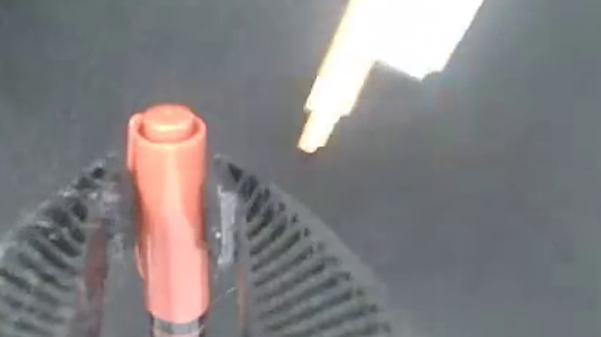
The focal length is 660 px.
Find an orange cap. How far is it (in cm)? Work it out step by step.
Pixel: (166, 135)
Edge pixels: (139, 214), (200, 213)
Apparent size = sqrt((200 - 139)**2 + (214 - 213)**2) = 61 px
Physical size ~ 1.1 cm
Distance from the camera = focal length * physical size / apparent size = 660 * 1.1 / 61 = 11.9 cm
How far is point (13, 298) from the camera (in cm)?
9.3
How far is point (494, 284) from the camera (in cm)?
21.5
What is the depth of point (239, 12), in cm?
18.4
